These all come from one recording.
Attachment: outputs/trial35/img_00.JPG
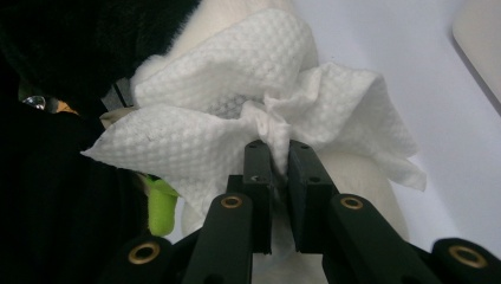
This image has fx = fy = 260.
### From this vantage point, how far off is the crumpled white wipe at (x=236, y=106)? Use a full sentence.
The depth of the crumpled white wipe at (x=236, y=106) is 11.8 centimetres.

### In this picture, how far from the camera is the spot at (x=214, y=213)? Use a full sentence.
In camera coordinates, the spot at (x=214, y=213) has a depth of 6.5 centimetres.

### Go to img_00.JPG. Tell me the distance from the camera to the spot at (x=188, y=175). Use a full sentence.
From where the picture was taken, the spot at (x=188, y=175) is about 10.8 centimetres away.

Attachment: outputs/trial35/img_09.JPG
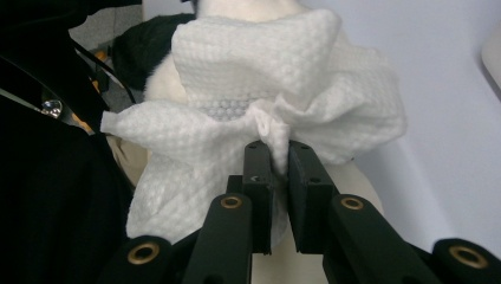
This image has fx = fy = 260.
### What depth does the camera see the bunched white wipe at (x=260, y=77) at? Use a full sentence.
In this image, the depth of the bunched white wipe at (x=260, y=77) is roughly 10.5 centimetres.

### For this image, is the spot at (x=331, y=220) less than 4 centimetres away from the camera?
No.

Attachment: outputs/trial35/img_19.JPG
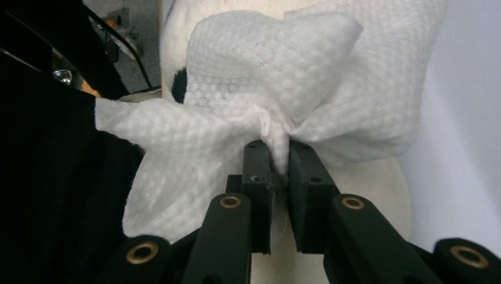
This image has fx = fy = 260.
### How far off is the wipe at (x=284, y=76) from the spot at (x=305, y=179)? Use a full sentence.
Taking depth into account, the spot at (x=305, y=179) and the wipe at (x=284, y=76) are 4.0 centimetres apart.

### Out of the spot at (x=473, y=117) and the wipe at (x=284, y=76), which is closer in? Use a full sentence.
Comparing the spot at (x=473, y=117) and the wipe at (x=284, y=76), the smaller distance from the camera belongs to the wipe at (x=284, y=76).

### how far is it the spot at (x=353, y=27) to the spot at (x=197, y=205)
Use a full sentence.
The vector from the spot at (x=353, y=27) to the spot at (x=197, y=205) has a length of 9.3 centimetres.

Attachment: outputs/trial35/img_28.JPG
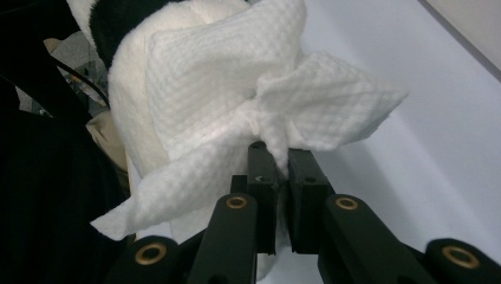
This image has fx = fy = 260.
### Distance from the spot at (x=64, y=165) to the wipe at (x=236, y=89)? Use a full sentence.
The real-world distance between the wipe at (x=236, y=89) and the spot at (x=64, y=165) is approximately 31.6 centimetres.

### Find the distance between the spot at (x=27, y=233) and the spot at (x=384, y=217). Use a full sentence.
distance from the spot at (x=27, y=233) to the spot at (x=384, y=217) is roughly 33.7 centimetres

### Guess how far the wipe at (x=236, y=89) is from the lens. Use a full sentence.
The wipe at (x=236, y=89) is at a depth of 10.2 centimetres.

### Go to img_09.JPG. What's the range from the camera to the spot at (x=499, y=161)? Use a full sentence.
The spot at (x=499, y=161) lies at roughly 20.5 centimetres from the camera.

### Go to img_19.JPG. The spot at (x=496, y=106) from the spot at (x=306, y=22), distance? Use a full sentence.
The segment joining the spot at (x=496, y=106) and the spot at (x=306, y=22) has a length of 20.0 centimetres.

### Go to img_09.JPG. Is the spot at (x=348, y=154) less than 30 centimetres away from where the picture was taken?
Yes.

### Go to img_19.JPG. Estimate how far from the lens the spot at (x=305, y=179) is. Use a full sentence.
Relative to the camera, the spot at (x=305, y=179) sits at a depth of 7.6 centimetres.

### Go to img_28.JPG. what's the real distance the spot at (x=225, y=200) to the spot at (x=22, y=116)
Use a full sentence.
The vector from the spot at (x=225, y=200) to the spot at (x=22, y=116) has a length of 40.7 centimetres.

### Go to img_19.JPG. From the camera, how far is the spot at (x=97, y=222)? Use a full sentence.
The spot at (x=97, y=222) lies at roughly 28.5 centimetres from the camera.

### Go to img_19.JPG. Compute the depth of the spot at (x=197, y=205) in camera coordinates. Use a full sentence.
The distance from the camera to the spot at (x=197, y=205) comes out to 11.0 centimetres.

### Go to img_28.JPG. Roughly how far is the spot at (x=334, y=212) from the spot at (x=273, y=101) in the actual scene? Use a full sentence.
The direct distance between the spot at (x=334, y=212) and the spot at (x=273, y=101) works out to 4.8 centimetres.

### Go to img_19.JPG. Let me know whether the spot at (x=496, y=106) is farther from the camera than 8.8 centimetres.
Yes.

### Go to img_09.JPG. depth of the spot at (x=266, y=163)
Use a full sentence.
In camera coordinates, the spot at (x=266, y=163) has a depth of 8.8 centimetres.

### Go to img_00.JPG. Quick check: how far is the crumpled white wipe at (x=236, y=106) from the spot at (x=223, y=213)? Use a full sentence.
In the real scene, the crumpled white wipe at (x=236, y=106) and the spot at (x=223, y=213) are separated by 6.3 centimetres, point to point.

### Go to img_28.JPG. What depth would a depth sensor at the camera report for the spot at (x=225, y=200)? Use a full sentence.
The z-distance from the camera to the spot at (x=225, y=200) is 7.1 centimetres.

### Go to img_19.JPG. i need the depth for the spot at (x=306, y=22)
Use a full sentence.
In camera coordinates, the spot at (x=306, y=22) has a depth of 9.6 centimetres.

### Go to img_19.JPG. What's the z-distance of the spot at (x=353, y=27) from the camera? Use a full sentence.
The depth of the spot at (x=353, y=27) is 9.3 centimetres.

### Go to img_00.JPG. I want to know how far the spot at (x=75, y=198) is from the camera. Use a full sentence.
The depth of the spot at (x=75, y=198) is 30.1 centimetres.

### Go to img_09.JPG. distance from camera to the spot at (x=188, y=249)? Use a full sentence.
Along the camera's viewing axis, the spot at (x=188, y=249) is 6.2 centimetres out.

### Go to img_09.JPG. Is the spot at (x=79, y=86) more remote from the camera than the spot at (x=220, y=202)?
Yes.

